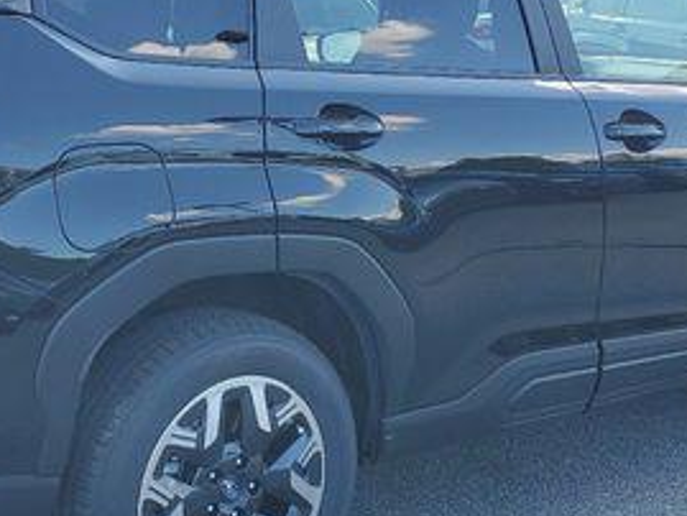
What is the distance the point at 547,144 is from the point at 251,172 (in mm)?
959

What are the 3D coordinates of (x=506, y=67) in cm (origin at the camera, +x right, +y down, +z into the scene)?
(44, -51, 345)

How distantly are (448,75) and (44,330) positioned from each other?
1.29m

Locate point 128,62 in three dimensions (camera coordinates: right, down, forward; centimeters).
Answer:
(-46, -42, 269)

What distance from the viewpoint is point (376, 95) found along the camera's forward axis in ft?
10.1

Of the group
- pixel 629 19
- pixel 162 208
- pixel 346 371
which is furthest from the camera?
pixel 629 19

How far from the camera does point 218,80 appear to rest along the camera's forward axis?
2.81 m

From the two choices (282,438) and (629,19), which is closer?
(282,438)

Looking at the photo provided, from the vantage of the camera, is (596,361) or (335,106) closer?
(335,106)

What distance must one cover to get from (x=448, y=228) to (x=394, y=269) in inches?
7.7

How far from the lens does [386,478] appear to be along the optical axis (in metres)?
4.14

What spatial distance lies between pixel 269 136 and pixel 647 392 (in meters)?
1.66

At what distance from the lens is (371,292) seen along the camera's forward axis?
3056 mm

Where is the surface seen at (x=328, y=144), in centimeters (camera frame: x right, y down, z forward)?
(-4, -26, 296)

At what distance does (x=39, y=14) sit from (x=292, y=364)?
0.98m

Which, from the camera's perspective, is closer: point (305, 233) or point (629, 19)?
point (305, 233)

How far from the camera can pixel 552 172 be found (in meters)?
3.43

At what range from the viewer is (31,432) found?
2604mm

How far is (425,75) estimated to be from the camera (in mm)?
3229

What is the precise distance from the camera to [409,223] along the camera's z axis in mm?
3107

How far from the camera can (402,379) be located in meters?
3.22

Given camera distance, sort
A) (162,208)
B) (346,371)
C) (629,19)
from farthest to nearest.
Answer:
(629,19), (346,371), (162,208)

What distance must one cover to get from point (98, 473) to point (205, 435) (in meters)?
0.27
